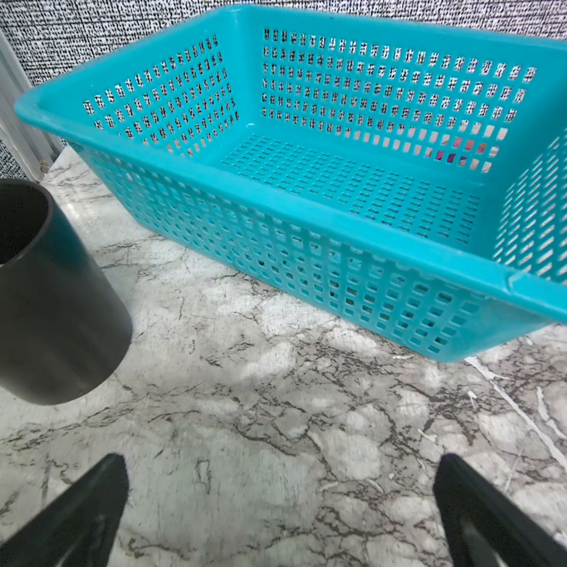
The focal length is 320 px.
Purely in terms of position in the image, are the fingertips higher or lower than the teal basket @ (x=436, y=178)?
lower

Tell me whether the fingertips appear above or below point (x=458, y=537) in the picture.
above

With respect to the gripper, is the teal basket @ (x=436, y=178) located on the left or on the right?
right

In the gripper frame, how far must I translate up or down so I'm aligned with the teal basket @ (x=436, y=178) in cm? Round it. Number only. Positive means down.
-4

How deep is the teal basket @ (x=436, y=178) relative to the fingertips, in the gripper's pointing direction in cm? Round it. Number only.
26

